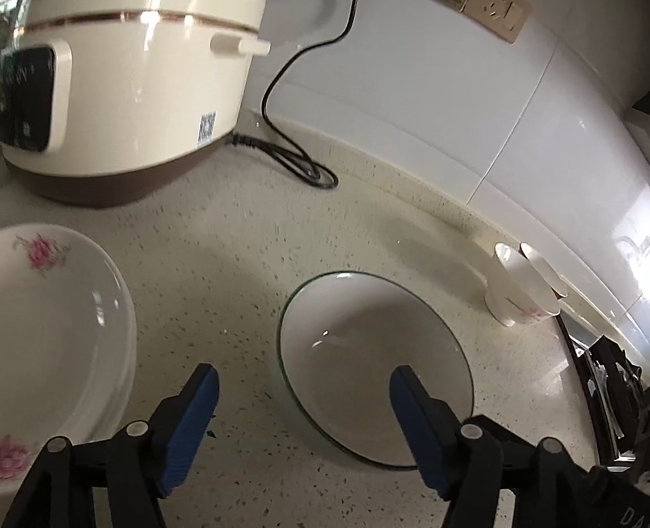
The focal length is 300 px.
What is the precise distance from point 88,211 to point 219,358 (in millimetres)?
166

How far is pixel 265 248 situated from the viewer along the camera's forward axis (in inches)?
9.51

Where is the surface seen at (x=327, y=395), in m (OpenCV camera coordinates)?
(0.002, 0.074, 0.162)

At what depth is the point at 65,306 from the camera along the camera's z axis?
122 mm

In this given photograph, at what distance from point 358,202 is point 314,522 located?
0.337 m

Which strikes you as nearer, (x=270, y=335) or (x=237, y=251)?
(x=270, y=335)

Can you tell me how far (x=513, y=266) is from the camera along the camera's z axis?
33.4cm

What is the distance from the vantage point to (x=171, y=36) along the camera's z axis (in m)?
0.140

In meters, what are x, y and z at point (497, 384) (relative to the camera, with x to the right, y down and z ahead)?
(0.163, 0.108, 0.237)

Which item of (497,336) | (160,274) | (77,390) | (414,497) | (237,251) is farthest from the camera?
(497,336)

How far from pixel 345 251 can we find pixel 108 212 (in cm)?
21.1

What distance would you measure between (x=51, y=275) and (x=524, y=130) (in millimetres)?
553

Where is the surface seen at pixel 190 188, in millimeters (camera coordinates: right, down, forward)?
(-126, -73, 263)

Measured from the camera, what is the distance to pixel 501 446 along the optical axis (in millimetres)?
65

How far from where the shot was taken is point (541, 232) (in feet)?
1.454

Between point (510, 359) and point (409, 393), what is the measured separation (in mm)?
260

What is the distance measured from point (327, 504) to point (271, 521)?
0.031 meters

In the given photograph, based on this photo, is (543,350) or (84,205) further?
(543,350)

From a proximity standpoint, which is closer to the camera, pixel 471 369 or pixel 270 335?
pixel 270 335

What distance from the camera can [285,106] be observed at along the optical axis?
0.398 metres

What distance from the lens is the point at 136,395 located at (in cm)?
12.0

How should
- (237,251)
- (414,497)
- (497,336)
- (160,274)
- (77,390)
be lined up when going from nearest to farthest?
(77,390) < (414,497) < (160,274) < (237,251) < (497,336)

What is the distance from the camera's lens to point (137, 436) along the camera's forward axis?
0.060 metres
